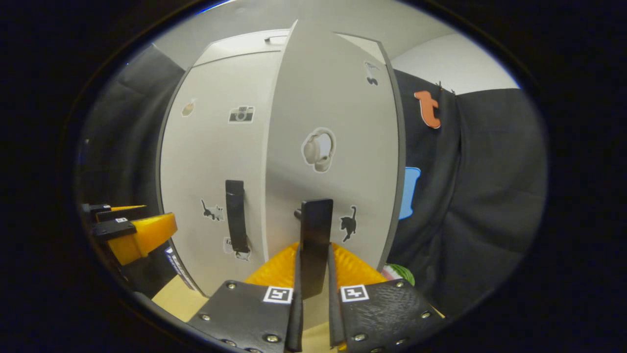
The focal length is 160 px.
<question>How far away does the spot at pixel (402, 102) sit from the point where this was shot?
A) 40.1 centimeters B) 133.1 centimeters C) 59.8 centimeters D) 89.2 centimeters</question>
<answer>C</answer>
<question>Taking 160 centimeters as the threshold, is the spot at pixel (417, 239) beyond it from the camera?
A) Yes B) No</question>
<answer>B</answer>
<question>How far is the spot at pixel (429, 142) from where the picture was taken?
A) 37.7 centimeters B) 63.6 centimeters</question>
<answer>B</answer>
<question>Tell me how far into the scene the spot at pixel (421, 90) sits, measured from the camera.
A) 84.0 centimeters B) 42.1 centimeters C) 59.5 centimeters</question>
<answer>C</answer>
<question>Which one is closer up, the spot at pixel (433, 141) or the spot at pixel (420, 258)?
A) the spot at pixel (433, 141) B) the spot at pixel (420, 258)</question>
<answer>A</answer>
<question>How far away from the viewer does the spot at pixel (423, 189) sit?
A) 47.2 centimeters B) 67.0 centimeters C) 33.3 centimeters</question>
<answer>B</answer>
